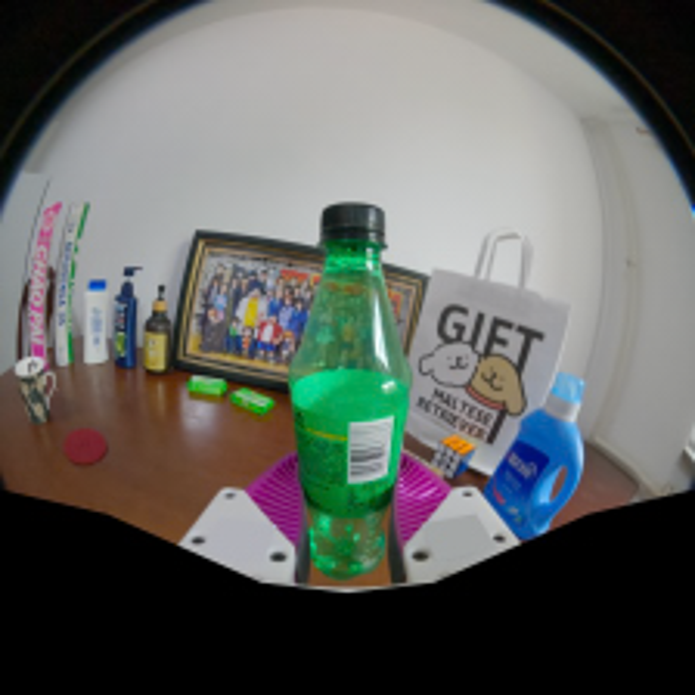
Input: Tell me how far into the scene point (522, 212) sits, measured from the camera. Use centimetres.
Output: 74.9
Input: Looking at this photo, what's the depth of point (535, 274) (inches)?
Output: 31.9
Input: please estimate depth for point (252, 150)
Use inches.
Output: 22.8
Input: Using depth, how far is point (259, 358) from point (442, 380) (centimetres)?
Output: 41.5
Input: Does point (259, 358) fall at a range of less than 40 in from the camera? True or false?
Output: true
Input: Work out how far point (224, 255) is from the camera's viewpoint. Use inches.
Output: 23.6
